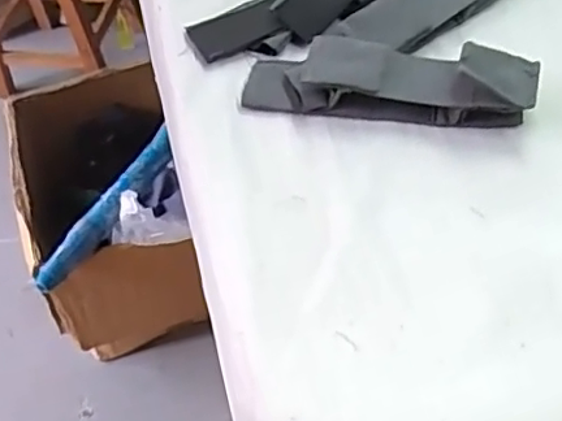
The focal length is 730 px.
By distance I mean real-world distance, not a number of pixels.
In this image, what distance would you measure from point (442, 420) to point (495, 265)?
101 millimetres

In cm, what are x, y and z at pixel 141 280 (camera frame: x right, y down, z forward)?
(-20.0, 10.0, 104.6)

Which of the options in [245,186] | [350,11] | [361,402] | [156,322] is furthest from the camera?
[156,322]

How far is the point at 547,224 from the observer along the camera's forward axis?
1.373 feet

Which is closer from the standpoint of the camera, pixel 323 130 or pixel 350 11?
pixel 323 130

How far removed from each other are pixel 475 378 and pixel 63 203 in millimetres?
1121

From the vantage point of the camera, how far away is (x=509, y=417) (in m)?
0.35

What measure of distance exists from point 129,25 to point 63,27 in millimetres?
227

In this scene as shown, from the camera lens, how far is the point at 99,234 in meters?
1.02

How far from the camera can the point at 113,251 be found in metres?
1.02

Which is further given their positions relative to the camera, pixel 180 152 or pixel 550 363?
pixel 180 152

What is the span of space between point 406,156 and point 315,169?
0.06 m

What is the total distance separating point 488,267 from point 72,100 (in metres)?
1.05

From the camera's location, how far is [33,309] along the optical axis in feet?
4.18

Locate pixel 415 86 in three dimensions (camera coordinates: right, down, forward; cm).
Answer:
(8.7, -8.1, 46.8)

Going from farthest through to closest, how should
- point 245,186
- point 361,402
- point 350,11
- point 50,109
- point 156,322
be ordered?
point 50,109, point 156,322, point 350,11, point 245,186, point 361,402

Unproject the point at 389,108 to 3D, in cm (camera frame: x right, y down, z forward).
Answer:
(7.1, -6.7, 47.5)

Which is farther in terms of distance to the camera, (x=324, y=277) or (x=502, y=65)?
(x=502, y=65)

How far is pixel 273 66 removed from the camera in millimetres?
517

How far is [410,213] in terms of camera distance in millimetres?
437

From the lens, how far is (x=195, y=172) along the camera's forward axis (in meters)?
0.47

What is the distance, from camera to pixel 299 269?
41.6 centimetres

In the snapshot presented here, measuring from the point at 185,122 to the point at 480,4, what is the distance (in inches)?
9.56
